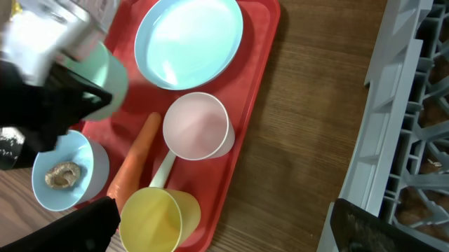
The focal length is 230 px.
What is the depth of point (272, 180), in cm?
29.5
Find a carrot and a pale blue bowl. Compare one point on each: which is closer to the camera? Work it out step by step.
Carrot: pixel (123, 186), depth: about 31.9 cm
Pale blue bowl: pixel (77, 150), depth: about 38.4 cm
Depths: 31.9 < 38.4
Closer: carrot
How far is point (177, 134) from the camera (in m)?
0.28
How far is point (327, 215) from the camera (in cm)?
26.6
